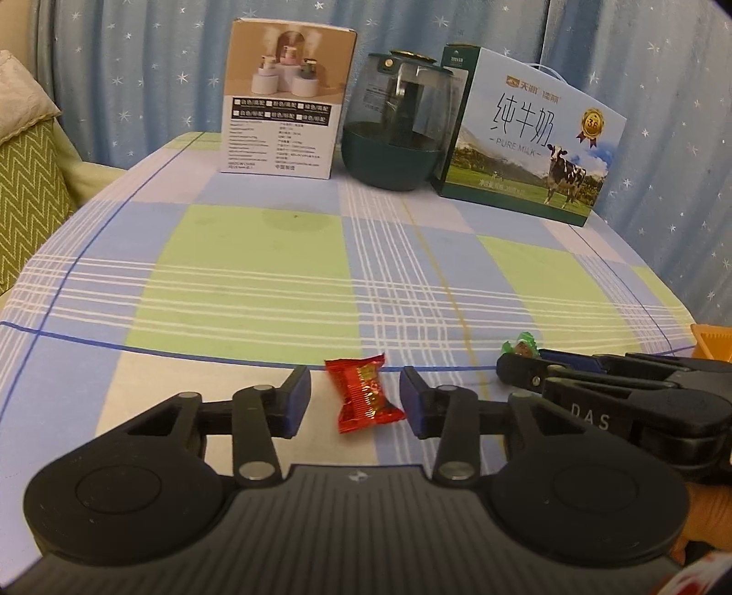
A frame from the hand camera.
range to the spot at x=484, y=310 ... 26 centimetres
distance camera to the spot at x=262, y=321 ... 21 centimetres
range to the spot at x=415, y=9 ... 50 centimetres
extra camera distance the spot at x=155, y=120 compared to the spot at x=492, y=250 ... 42 centimetres
camera depth of the spot at x=448, y=349 ... 22 centimetres
the spot at x=310, y=317 distance from lens ... 22 centimetres
d(the spot at x=492, y=250, the spot at x=262, y=321) ... 24 centimetres
